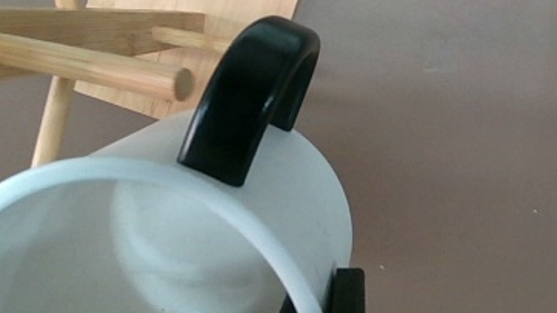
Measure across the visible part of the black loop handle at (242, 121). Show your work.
Physical size ~ 4.3 cm
Edges: (217, 179), (286, 20)
Apparent size = sqrt((286 - 217)**2 + (179 - 20)**2) = 173 px
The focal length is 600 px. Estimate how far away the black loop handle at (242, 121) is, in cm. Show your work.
Depth = focal length * physical size / apparent size = 600 * 4.3 / 173 = 14.9 cm
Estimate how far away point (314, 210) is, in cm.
16.3
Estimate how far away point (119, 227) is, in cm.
19.5
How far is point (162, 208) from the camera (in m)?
0.20
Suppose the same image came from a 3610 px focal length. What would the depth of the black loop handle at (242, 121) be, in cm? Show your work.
Depth = focal length * physical size / apparent size = 3610 * 4.3 / 173 = 89.7 cm
